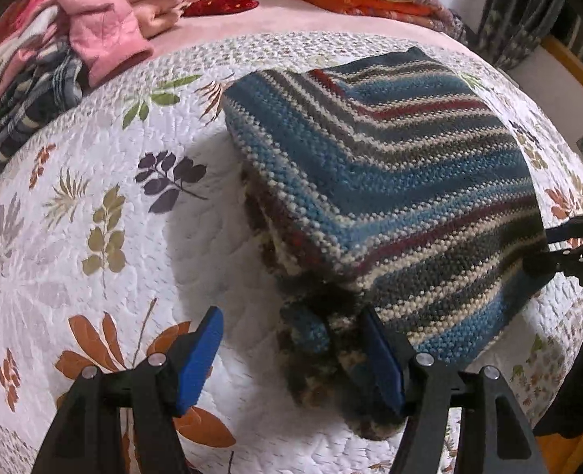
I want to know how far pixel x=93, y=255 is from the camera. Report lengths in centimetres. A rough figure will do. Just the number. 17
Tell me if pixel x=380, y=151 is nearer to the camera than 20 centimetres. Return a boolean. true
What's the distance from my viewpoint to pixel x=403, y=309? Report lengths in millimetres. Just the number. 109
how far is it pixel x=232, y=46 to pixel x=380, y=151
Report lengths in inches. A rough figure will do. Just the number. 15
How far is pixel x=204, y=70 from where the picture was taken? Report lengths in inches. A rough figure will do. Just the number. 12
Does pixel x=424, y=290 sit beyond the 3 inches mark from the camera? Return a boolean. true
